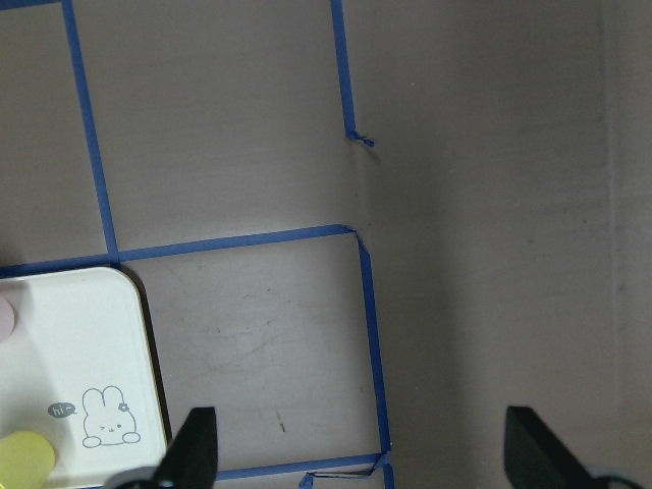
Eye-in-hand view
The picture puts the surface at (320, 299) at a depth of 46.0 cm.
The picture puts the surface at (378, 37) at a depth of 42.5 cm.
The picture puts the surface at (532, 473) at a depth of 12.7 cm.
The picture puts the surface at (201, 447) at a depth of 12.7 cm.
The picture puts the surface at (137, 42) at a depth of 42.5 cm.
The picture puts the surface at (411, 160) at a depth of 44.1 cm.
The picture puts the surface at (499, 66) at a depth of 42.9 cm.
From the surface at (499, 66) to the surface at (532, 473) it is 39.0 cm.
